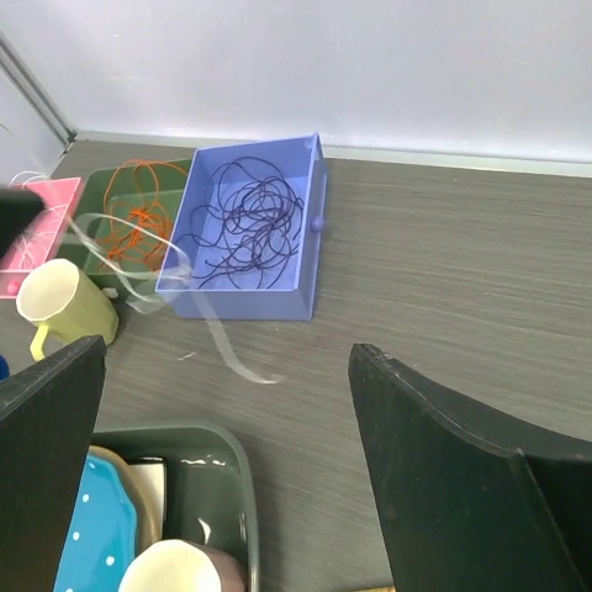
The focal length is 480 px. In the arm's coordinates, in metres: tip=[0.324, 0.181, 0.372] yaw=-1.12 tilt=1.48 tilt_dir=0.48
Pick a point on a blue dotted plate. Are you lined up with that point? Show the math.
Blue dotted plate: pixel (99, 551)
Spot straight below the gripper: (360, 531)
Offset right in the picture ≈ -0.222 m
Offset up in the picture ≈ -0.016 m
Picture right, in the arm's axes = (cos(yaw), sin(yaw)) = (cos(-1.12), sin(-1.12)) = (0.436, -0.900)
Picture up, in the arm's axes = (-sin(yaw), cos(yaw)) = (0.900, 0.436)
Move = offset right * picture right + offset up * picture up = -0.222 * (0.436, -0.900) + (-0.016) * (0.900, 0.436) = (-0.111, 0.193) m
Target = tip + move = (0.324, 0.181) + (-0.111, 0.193) = (0.213, 0.374) m
Distance to move = sqrt((-0.111)^2 + 0.193^2) = 0.223 m
Lined up (within 0.02 m)? 0.223 >= 0.02, so no
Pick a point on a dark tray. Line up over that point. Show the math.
Dark tray: pixel (209, 474)
Spot straight below the gripper: (360, 531)
Offset right in the picture ≈ -0.142 m
Offset up in the picture ≈ 0.060 m
Picture right, in the arm's axes = (cos(yaw), sin(yaw)) = (cos(-1.12), sin(-1.12)) = (0.436, -0.900)
Picture up, in the arm's axes = (-sin(yaw), cos(yaw)) = (0.900, 0.436)
Move = offset right * picture right + offset up * picture up = -0.142 * (0.436, -0.900) + 0.060 * (0.900, 0.436) = (-0.008, 0.154) m
Target = tip + move = (0.324, 0.181) + (-0.008, 0.154) = (0.316, 0.335) m
Distance to move = sqrt((-0.008)^2 + 0.154^2) = 0.154 m
Lined up before the move (within 0.02 m)? 0.154 >= 0.02, so no
